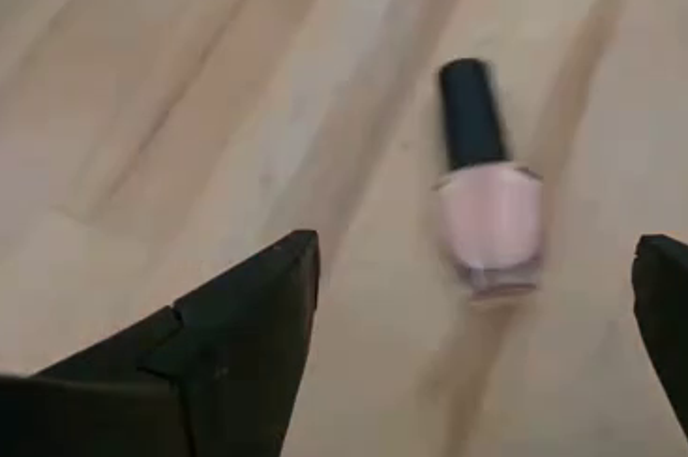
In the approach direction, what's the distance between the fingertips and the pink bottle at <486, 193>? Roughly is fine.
4 centimetres
